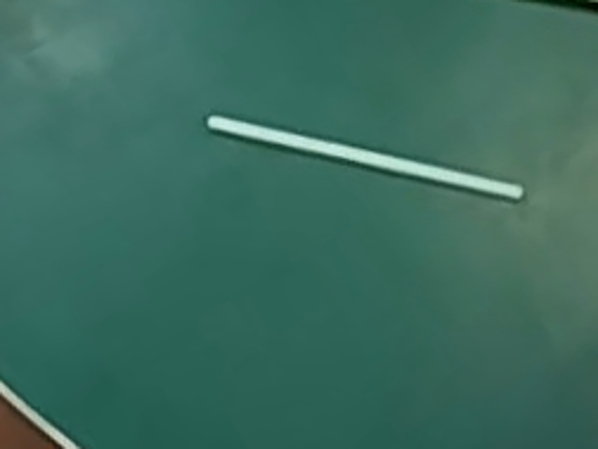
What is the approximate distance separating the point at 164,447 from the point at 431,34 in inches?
3.64

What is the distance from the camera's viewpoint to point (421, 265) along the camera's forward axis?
0.256 metres

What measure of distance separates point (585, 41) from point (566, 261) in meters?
0.044

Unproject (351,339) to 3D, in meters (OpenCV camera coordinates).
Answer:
(0.010, 0.021, 0.255)

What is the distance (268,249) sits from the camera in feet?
0.854

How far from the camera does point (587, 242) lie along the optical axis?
251mm

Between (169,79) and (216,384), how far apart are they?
0.059m

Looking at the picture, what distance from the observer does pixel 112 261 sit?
26.3 cm

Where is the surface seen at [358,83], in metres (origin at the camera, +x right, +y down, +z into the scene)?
(0.011, -0.027, 0.264)

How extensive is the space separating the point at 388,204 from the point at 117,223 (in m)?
0.051

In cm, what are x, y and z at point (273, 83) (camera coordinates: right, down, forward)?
(-0.5, -2.7, 26.5)

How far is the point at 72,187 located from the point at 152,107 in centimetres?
2.1

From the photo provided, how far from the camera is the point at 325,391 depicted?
25.3cm

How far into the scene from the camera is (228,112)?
26.5 centimetres

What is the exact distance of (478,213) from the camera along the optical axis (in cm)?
25.5

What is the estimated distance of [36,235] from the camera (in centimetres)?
26.5

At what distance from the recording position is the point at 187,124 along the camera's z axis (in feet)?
0.869

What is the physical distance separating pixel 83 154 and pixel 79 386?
4.3cm
